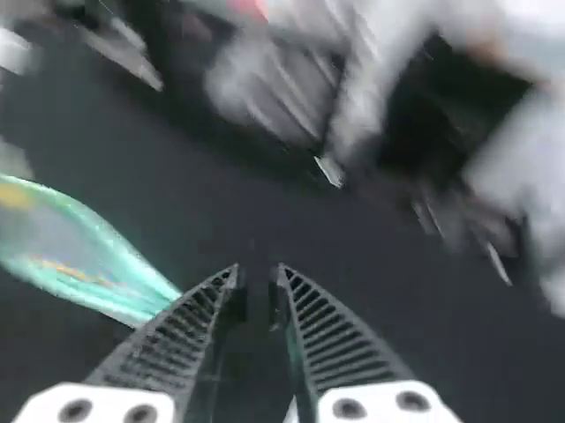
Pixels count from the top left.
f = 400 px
Question: What's the camera depth reading for the spot at (80, 106)? I need it in m. Answer in JSON.
Answer: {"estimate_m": 0.536}

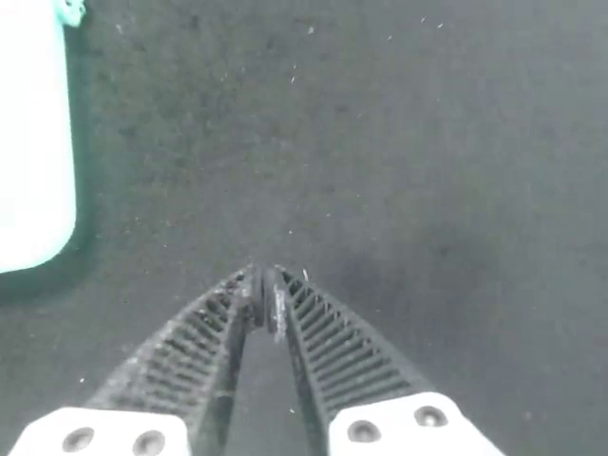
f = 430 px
Question: What's the camera depth reading for the spot at (295, 405)? I need it in m. Answer in JSON.
Answer: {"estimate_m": 0.192}

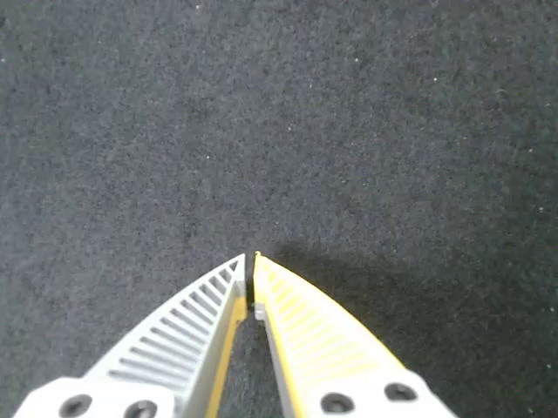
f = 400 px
Question: What's the camera depth reading for the spot at (195, 84)? I need it in m. Answer in JSON.
Answer: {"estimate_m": 0.141}

